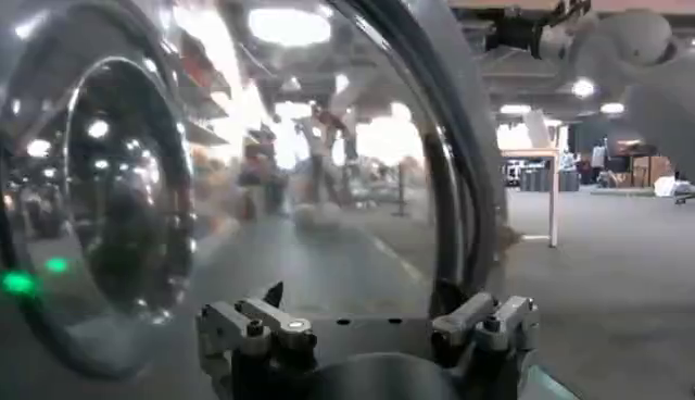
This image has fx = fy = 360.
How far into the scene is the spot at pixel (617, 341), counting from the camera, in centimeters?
The spot at pixel (617, 341) sits about 136.8 centimeters away.
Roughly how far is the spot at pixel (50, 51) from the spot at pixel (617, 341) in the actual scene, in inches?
I'd say 71.5 inches.
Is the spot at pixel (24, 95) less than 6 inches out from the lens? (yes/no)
No
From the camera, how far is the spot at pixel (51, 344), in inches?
It's about 14.9 inches away.
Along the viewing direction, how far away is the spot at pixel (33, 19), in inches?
Around 14.8 inches.
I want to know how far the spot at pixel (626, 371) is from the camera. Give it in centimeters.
117.9 centimeters, roughly.
